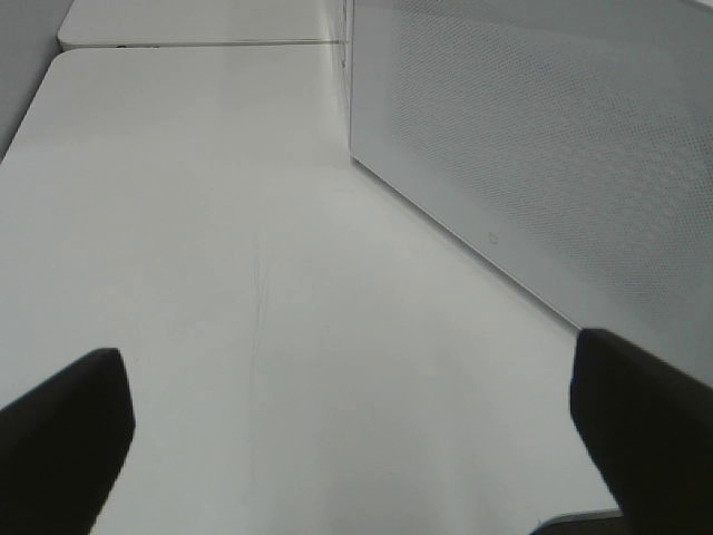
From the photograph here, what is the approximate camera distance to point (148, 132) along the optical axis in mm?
586

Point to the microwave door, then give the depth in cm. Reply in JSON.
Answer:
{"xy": [535, 167], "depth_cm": 37.7}

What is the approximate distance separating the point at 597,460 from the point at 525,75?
287 mm

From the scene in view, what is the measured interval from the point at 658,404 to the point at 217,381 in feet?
1.120

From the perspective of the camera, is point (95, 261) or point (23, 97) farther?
point (23, 97)

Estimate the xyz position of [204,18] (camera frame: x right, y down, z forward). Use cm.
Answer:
(-20.5, -30.7, 75.7)

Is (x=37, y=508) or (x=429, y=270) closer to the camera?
(x=37, y=508)

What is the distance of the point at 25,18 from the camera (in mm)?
635

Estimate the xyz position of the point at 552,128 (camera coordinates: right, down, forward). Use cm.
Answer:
(12.6, -7.3, 35.2)

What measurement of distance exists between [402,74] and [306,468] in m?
0.299

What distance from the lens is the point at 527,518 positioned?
1.094 ft

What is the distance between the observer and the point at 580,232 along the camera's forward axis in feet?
1.219

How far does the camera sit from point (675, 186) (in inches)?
11.98

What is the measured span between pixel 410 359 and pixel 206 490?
16.1 cm

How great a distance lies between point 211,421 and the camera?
372mm

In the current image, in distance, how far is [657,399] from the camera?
0.301 ft

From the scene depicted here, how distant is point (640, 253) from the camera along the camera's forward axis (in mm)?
342

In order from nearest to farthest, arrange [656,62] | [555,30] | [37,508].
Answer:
[37,508]
[656,62]
[555,30]
